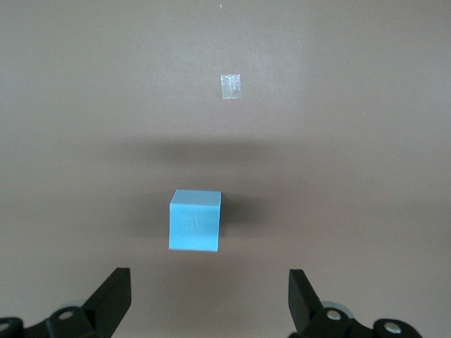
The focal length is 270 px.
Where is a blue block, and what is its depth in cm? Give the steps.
Location: (194, 209)
Endpoints: (193, 249), (196, 190)
Size in the image = √((196 − 193)² + (249 − 190)²) = 59 px
True size ≈ 7.6 cm
Depth = focal length × true size / size in the image = 270 × 7.6 / 59 = 34.8 cm
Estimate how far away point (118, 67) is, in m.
0.33
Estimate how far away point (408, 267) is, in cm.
41.9
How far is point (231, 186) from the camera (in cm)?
37.6
